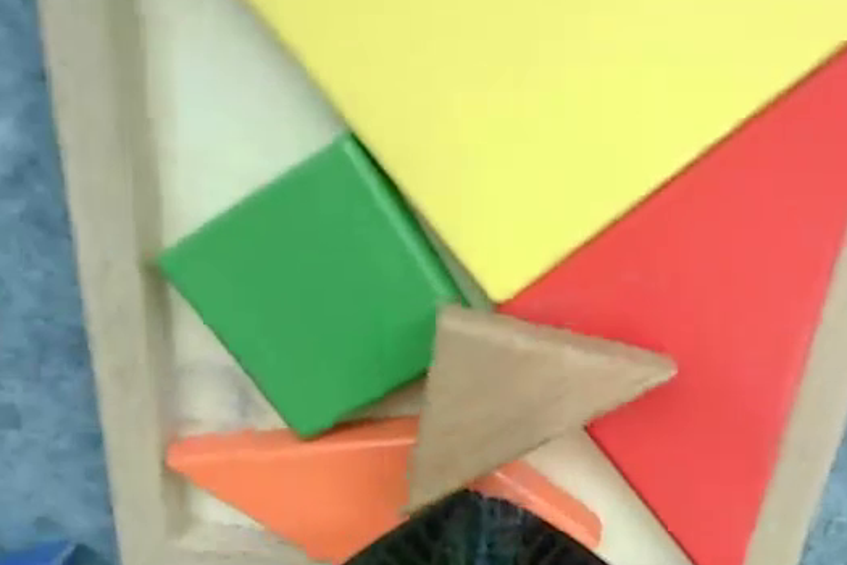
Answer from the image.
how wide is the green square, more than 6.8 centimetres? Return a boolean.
False
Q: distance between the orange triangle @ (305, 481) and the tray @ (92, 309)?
4.2 centimetres.
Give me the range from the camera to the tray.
11.1 centimetres.
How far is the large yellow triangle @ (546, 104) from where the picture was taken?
9.8 centimetres.
